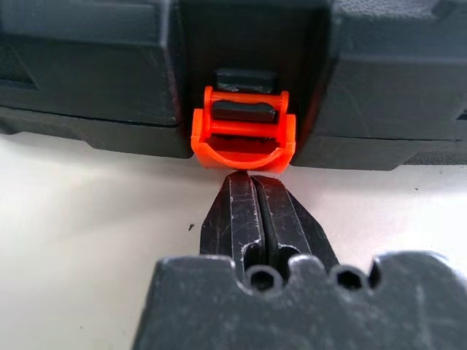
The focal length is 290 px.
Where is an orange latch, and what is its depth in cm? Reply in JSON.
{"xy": [222, 144], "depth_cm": 8.0}
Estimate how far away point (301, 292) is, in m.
0.048
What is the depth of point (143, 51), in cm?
5.9
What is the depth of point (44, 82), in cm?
6.7
